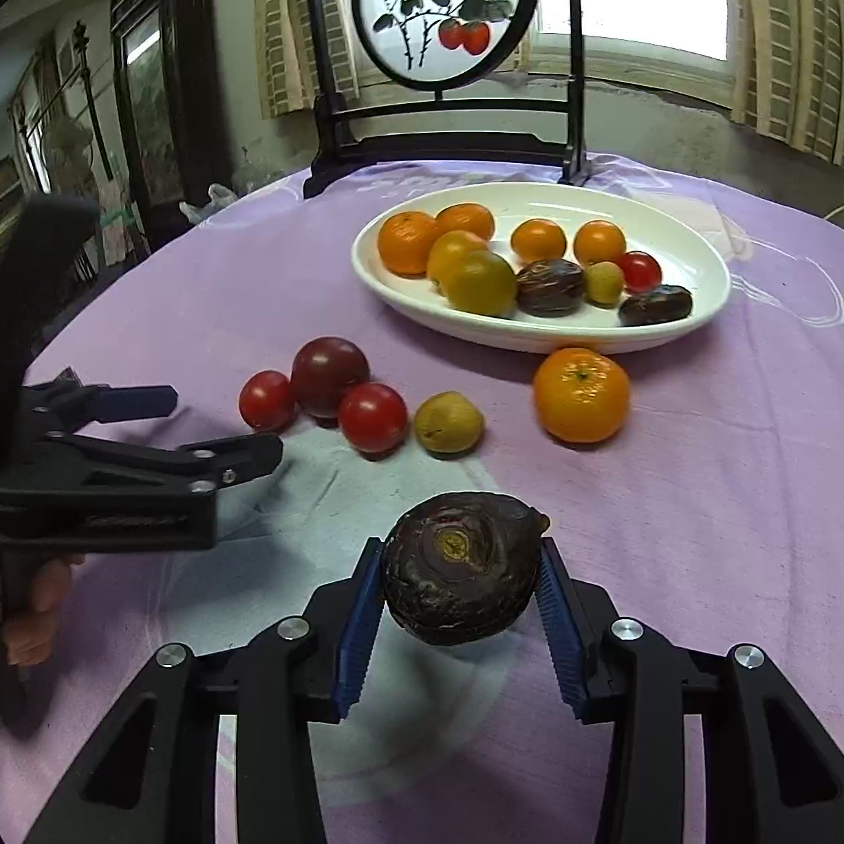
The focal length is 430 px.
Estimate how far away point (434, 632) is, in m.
0.103
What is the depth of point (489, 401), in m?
0.203
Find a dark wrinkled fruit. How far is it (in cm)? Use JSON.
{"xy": [460, 574], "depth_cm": 10.5}
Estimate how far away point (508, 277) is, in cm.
21.2
